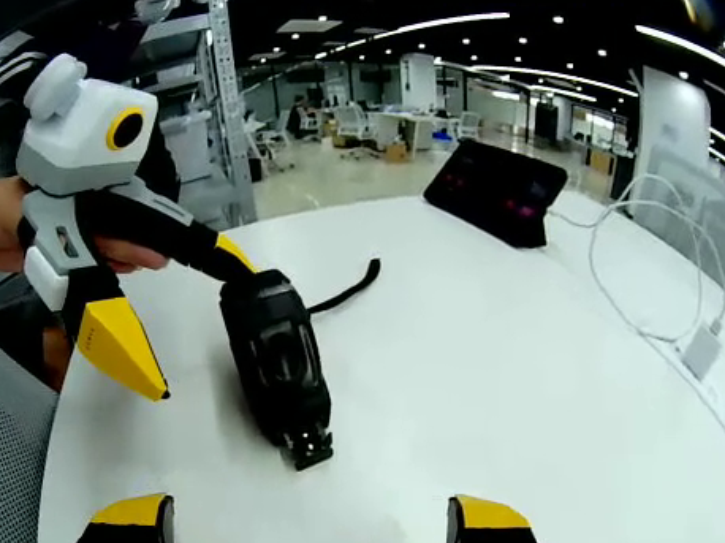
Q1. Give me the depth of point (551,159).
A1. I'd estimate 413.3 cm.

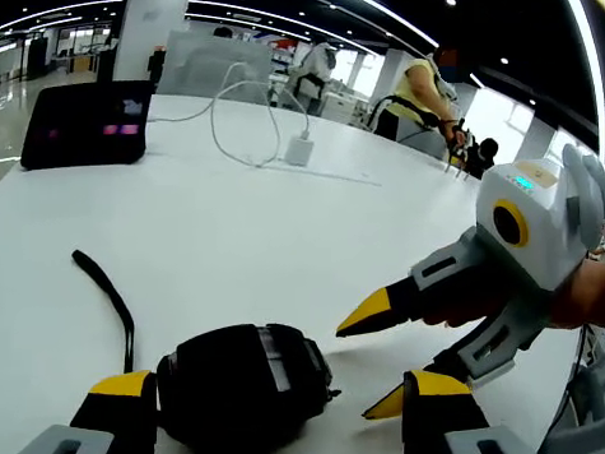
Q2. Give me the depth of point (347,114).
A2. I'd estimate 314.5 cm.

